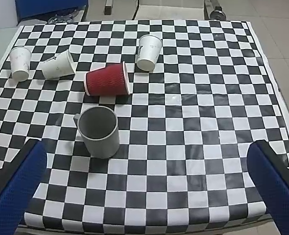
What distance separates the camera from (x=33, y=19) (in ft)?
4.61

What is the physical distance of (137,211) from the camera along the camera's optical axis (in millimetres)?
525

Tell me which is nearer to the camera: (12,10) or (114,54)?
(114,54)

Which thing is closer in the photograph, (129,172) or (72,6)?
(129,172)

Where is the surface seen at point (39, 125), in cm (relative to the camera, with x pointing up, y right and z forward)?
(-2.7, -27.0, 63.7)

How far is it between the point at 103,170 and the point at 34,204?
17.8cm

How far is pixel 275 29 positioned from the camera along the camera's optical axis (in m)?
2.05

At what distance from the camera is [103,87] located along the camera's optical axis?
0.65 metres

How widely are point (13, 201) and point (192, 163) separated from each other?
1.742 feet

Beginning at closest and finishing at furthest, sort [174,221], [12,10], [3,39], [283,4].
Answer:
[174,221] < [3,39] < [12,10] < [283,4]

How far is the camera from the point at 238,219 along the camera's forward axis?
516 mm

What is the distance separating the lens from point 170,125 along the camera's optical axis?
2.119 feet

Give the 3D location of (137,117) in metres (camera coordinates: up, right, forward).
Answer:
(-0.001, -0.017, 0.659)

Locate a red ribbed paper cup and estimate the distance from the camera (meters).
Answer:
(107, 79), 0.639 meters

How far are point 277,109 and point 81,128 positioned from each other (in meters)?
0.53

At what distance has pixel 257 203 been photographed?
52.6 centimetres

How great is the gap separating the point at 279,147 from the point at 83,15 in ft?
4.25

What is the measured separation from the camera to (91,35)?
0.84 metres
